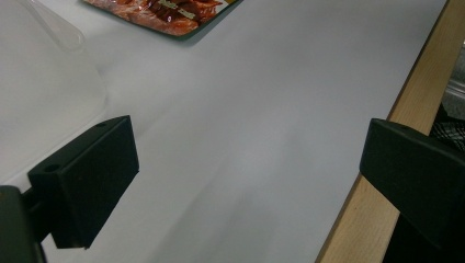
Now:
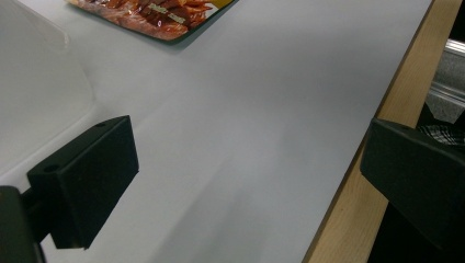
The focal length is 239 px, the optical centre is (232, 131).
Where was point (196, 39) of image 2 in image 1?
[206, 35]
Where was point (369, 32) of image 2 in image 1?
[383, 27]
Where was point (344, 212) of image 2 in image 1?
[358, 211]
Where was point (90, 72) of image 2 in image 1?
[101, 69]
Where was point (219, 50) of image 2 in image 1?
[230, 46]
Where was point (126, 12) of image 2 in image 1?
[136, 8]
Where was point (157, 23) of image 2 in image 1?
[167, 19]
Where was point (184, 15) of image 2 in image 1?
[194, 11]
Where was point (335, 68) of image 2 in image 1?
[348, 64]
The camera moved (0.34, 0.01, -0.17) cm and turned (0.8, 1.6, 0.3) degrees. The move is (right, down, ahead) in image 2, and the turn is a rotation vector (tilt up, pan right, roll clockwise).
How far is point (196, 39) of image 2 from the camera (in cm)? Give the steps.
Same point in image 1: (206, 35)
Lens distortion: small
Corrected for the turn = (206, 35) rotated by (-0.8, -1.6, -0.3) degrees = (199, 39)
Parallax in x = 199 − 196 = 3 px, too small to triangulate
Depth by eye ≈ 23.2 cm
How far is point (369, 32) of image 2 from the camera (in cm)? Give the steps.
Same point in image 1: (383, 27)
Lens distortion: small
Corrected for the turn = (383, 27) rotated by (-0.8, -1.6, -0.3) degrees = (372, 32)
Parallax in x = 372 − 369 = 3 px, too small to triangulate
Depth by eye ≈ 24.9 cm
